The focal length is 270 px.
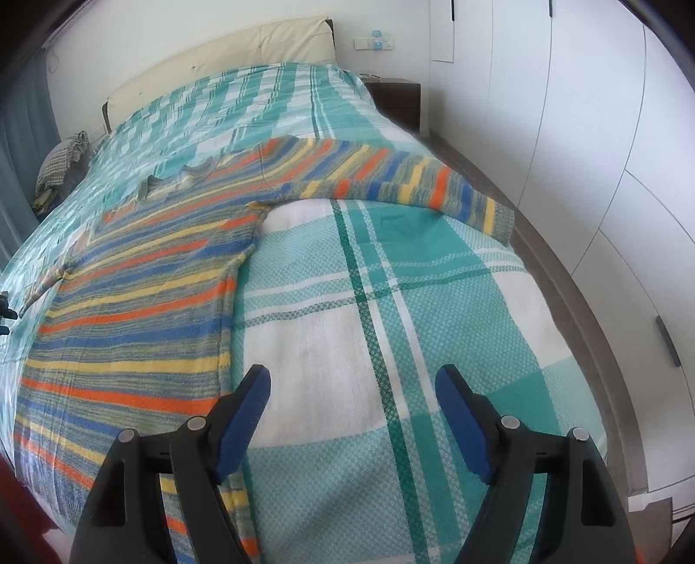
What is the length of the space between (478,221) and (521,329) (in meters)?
0.110

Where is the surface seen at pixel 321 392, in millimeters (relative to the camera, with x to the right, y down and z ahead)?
(-15, 49, 131)

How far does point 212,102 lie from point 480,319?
144.0cm

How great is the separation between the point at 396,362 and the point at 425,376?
0.056 ft

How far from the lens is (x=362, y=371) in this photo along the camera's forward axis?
135mm

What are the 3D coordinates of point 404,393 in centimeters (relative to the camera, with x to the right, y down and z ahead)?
(2.7, 4.7, 12.4)

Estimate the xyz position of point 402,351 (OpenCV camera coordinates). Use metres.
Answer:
(0.028, 0.029, 0.139)

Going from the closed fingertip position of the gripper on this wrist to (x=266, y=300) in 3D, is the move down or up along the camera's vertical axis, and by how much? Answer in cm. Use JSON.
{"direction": "up", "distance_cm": 3.5}

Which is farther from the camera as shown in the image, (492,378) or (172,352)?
(172,352)

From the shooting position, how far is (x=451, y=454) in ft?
0.338

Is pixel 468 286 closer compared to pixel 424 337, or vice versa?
pixel 424 337

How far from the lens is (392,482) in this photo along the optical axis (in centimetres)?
9.8

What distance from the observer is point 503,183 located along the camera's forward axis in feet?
3.180

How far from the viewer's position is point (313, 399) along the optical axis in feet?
0.423

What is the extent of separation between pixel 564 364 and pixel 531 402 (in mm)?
47

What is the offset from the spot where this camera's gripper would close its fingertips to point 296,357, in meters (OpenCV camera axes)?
(-0.031, -0.003, 0.015)

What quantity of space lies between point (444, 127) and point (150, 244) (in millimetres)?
1742

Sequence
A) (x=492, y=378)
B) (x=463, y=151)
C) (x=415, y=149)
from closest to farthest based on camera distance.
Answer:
(x=492, y=378) < (x=415, y=149) < (x=463, y=151)

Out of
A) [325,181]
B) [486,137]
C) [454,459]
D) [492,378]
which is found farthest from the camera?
[486,137]

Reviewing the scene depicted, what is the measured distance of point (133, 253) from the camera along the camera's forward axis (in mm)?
235

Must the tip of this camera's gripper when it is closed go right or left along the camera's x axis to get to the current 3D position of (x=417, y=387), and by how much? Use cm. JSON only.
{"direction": "right", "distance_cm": 3.2}

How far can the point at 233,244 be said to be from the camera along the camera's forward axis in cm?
20.6

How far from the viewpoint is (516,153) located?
2.671 feet

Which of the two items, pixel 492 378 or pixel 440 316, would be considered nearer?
pixel 492 378

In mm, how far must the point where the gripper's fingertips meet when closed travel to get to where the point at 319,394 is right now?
21

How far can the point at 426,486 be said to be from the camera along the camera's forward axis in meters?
0.095

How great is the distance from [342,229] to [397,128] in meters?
0.298
